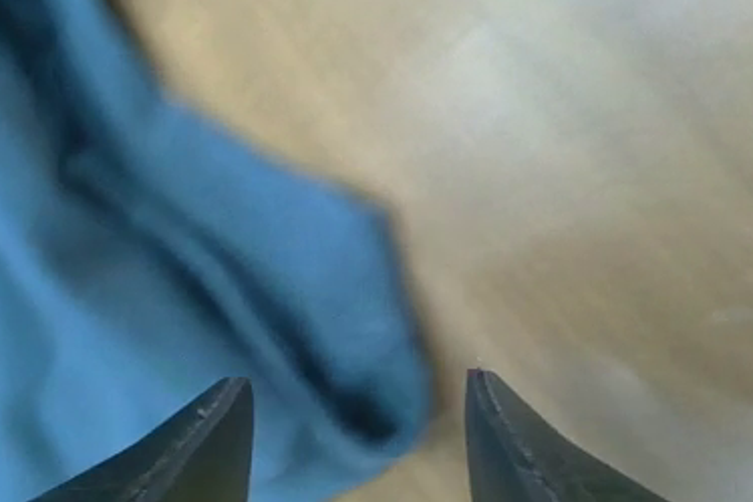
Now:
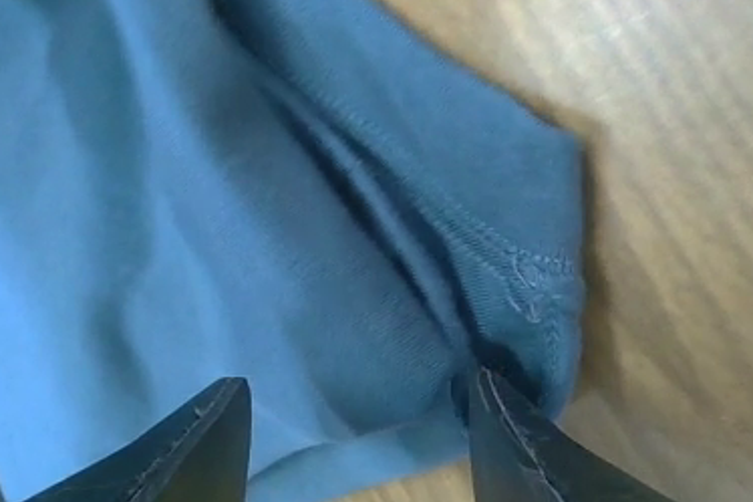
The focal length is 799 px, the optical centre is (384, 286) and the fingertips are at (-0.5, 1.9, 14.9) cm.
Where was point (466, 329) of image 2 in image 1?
[312, 386]
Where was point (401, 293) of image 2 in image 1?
[248, 370]
